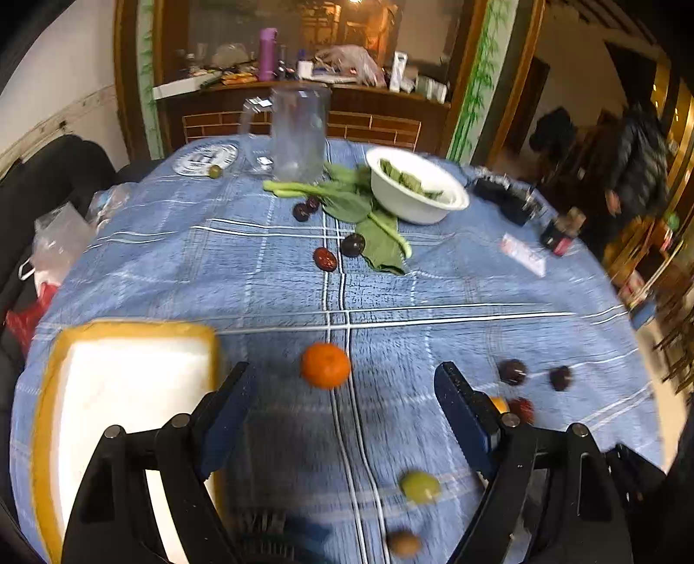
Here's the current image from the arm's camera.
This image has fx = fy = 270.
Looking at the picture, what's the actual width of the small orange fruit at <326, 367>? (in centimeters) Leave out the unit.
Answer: 3.6
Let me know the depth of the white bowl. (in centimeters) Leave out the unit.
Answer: 30.5
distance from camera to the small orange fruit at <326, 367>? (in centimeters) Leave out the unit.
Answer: 18.2
